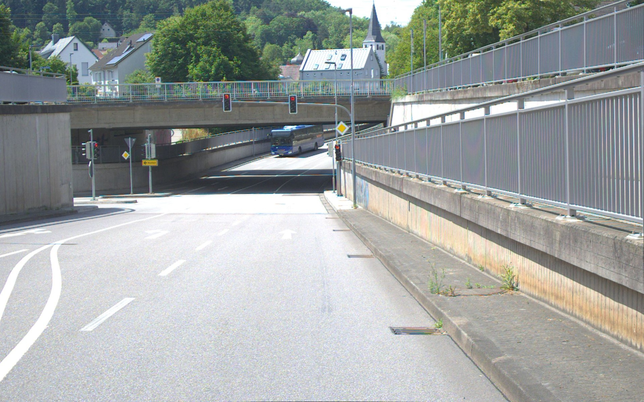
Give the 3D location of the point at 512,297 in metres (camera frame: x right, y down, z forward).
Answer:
(2.11, 1.10, 12.59)

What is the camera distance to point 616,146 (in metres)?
9.60

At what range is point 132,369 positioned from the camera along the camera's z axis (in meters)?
9.01

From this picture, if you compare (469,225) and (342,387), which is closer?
(342,387)

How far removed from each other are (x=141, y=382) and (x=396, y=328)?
11.3 ft

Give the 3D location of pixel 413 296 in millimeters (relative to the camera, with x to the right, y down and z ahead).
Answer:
(1163, 1235, 14292)

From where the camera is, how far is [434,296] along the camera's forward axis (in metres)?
13.1

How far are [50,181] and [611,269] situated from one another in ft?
124

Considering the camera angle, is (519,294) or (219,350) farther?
(519,294)

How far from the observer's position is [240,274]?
17.2 metres

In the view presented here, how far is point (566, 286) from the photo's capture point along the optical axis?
11273mm

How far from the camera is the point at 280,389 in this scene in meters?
8.20

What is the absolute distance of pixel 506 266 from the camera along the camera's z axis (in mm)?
14647

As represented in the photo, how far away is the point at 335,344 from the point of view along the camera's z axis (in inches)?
410

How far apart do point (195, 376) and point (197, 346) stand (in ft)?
5.10

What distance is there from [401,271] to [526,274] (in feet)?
15.8

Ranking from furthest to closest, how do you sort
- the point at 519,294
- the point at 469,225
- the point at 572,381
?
the point at 469,225 → the point at 519,294 → the point at 572,381

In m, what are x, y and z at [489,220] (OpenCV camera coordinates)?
(2.28, 0.32, 15.45)

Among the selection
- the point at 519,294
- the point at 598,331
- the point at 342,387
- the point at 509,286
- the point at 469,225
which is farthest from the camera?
the point at 469,225

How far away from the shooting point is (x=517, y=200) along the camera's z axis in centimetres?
1505

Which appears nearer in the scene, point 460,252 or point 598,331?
point 598,331

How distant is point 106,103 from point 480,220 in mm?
64847

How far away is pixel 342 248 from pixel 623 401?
16.9 m
